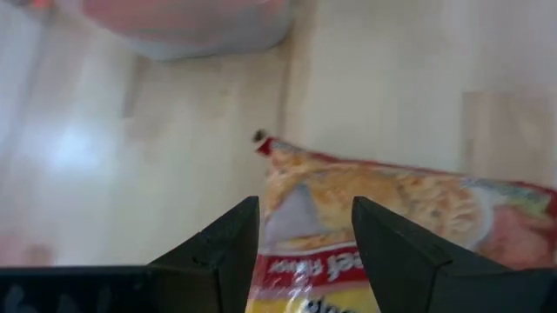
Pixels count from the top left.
how much do i slide the jaws over and up or down so they're lined up on the packet at pixel column 488, row 214
A. right 8.4 cm; down 1.2 cm B. left 8.4 cm; down 1.2 cm
A. right 8.4 cm; down 1.2 cm

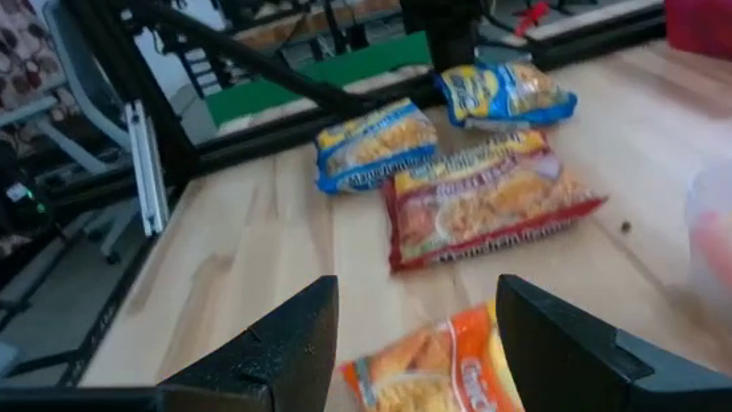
how much do i slide the jaws over and up or down so they're lined up on the blue-and-yellow packet at pixel column 502, row 96
A. left 10.0 cm; up 2.6 cm B. left 10.0 cm; down 2.6 cm C. right 10.0 cm; up 2.6 cm D. right 10.0 cm; down 2.6 cm
C. right 10.0 cm; up 2.6 cm

